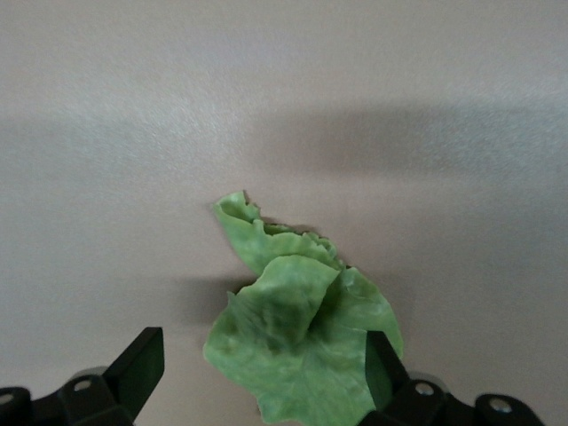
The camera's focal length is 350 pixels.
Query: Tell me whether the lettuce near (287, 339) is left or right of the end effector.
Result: right
